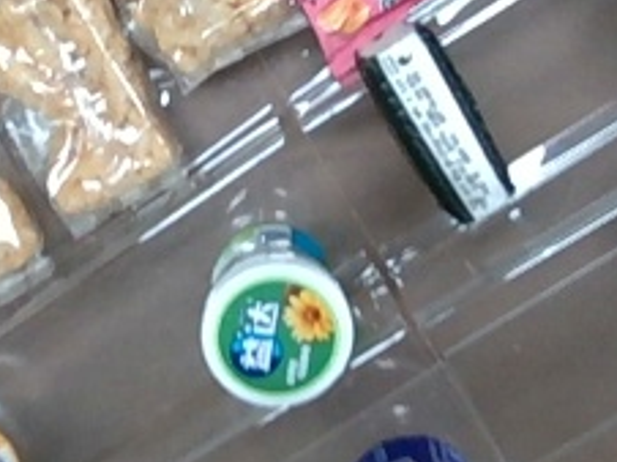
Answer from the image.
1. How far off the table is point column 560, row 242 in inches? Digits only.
0.0
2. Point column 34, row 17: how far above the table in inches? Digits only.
1.8
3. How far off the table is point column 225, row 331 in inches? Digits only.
6.6
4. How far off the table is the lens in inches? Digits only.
21.1
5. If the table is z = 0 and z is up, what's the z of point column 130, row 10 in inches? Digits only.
1.4
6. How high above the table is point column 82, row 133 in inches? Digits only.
1.8
